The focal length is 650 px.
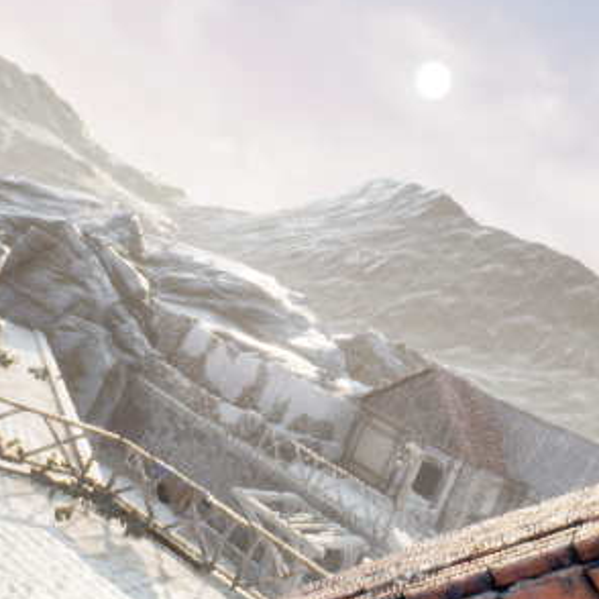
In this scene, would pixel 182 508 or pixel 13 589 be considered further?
pixel 182 508

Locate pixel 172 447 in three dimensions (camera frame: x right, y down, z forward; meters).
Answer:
(-4.85, 5.85, 27.04)

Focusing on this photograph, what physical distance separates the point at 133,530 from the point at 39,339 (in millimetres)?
15706

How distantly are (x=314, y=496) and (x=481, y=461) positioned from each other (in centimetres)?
833

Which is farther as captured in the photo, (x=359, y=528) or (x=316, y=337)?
(x=316, y=337)

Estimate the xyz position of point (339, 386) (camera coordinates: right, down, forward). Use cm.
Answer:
(278, 547, 4151)

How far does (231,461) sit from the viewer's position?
2539 cm

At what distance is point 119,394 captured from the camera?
28.6m

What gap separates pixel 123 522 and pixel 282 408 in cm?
1423

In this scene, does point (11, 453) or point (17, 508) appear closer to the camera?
point (17, 508)

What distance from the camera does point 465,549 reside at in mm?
2764

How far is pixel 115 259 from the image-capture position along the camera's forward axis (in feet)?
106

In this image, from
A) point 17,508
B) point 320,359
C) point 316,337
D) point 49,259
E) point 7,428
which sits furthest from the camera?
point 316,337

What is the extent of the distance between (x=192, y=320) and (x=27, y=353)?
7945 mm

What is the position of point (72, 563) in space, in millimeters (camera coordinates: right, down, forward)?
(-3495, 4161, 11039)

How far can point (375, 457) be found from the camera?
93.9 ft

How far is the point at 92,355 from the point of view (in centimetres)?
2831

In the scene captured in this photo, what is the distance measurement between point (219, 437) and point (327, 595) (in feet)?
77.5

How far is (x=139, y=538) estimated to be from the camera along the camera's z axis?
13.1 m

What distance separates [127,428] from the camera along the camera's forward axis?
28607 mm

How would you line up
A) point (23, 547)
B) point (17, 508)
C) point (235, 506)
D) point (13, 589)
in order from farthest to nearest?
1. point (235, 506)
2. point (17, 508)
3. point (23, 547)
4. point (13, 589)

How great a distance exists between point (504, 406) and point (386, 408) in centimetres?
783

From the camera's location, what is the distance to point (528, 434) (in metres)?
31.1
